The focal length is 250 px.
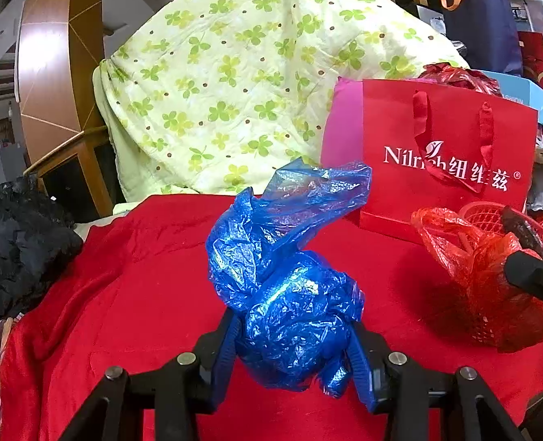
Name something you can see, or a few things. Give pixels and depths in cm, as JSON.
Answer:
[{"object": "cloth-covered desk", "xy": [126, 294], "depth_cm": 49.8}, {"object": "crumpled bag", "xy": [289, 294], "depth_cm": 9.7}]

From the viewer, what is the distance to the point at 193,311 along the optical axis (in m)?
0.422

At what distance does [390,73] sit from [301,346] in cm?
78.5

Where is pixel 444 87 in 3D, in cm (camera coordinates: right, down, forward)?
(28.8, -24.1, 30.9)

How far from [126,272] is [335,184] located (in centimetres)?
63.8

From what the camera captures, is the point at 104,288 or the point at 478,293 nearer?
the point at 478,293

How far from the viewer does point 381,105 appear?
1.337 feet

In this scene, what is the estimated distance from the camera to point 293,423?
0.216 m

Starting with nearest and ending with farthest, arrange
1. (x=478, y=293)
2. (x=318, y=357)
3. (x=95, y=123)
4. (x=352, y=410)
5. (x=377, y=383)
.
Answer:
(x=377, y=383)
(x=318, y=357)
(x=478, y=293)
(x=352, y=410)
(x=95, y=123)

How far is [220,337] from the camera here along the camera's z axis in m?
0.087

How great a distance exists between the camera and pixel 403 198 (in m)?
0.452

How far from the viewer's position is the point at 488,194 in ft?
1.074

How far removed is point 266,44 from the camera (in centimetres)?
89.6

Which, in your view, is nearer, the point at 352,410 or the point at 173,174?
the point at 352,410

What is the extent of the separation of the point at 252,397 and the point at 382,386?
26.6cm

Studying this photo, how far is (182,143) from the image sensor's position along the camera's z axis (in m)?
0.956

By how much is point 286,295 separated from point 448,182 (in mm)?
440

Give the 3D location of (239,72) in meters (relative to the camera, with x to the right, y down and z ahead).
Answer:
(-0.148, -0.645, 0.940)
